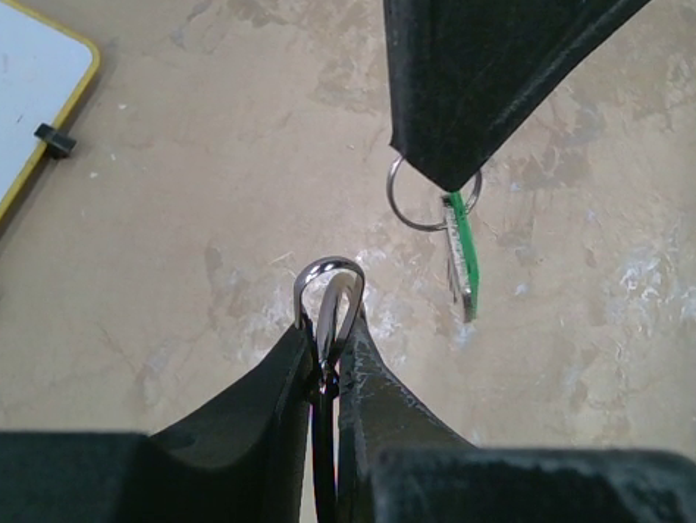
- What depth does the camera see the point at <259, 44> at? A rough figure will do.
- 509 mm.
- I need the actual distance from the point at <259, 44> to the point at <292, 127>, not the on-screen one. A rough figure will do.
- 104 mm.
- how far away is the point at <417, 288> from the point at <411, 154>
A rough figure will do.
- 301 mm.
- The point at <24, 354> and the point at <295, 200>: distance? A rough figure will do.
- 236 mm.
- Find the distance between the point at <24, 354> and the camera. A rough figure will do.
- 437 mm.
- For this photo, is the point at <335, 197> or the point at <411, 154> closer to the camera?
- The point at <411, 154>.
